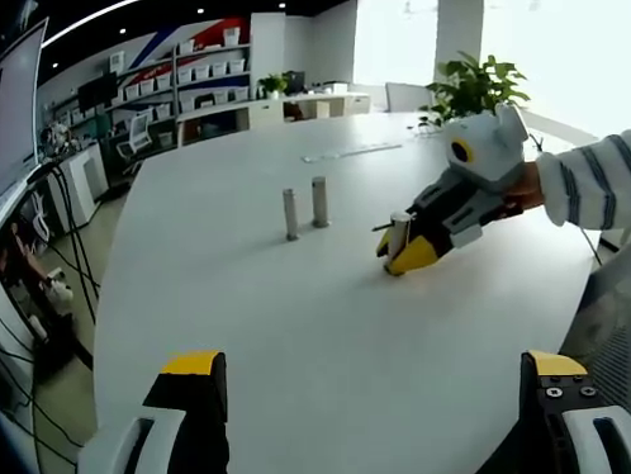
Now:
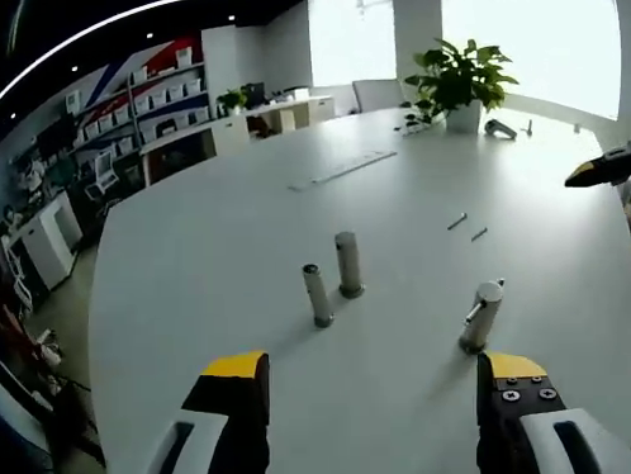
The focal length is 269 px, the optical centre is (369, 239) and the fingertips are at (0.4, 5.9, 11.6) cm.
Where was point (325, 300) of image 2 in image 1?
[295, 219]
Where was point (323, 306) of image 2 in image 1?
[293, 224]
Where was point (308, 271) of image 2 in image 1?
[286, 195]
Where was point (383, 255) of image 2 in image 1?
[357, 213]
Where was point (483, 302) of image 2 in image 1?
[393, 222]
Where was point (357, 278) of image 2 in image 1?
[325, 214]
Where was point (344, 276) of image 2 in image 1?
[314, 210]
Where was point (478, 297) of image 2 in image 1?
[391, 219]
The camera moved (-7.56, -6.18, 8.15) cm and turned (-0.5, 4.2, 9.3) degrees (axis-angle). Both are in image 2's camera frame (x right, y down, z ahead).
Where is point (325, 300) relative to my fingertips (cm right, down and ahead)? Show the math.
Match in image 1: (295, 219)
Lens distortion: small
Without the rotation = (295, 219) rotated by (0.5, -4.2, -9.3) degrees = (271, 230)
Parallax in y = 230 - 300 = -70 px
Pixels from centre = 230 - 239 = -9 px
Depth = (focal length · move down - pixels from centre · move ahead) / parallax = (269 · (-6.18) - (-9) · 8.15) / (-70) = (-1662.42 - (-73.35)) / (-70) = -1589.07 / (-70) = 22.7 cm
Right of the camera ≈ -3.8 cm
Down from the camera ≈ 5.3 cm
Offset = (right, down, depth) - fingertips = (-3.8, 5.3, 22.7) - (0.4, 5.9, 11.6) = (-4.2, -0.6, 11.1) cm
Between the fingers? no
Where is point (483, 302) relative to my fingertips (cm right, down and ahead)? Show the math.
Match in image 1: (393, 222)
Lens distortion: too large to triangulate
Depth ≈ 16.6 cm
Right of the camera ≈ 7.6 cm
Down from the camera ≈ 4.2 cm
Offset = (right, down, depth) - fingertips = (7.6, 4.2, 16.6) - (0.4, 5.9, 11.6) = (7.2, -1.7, 5.0) cm
Between the fingers? no
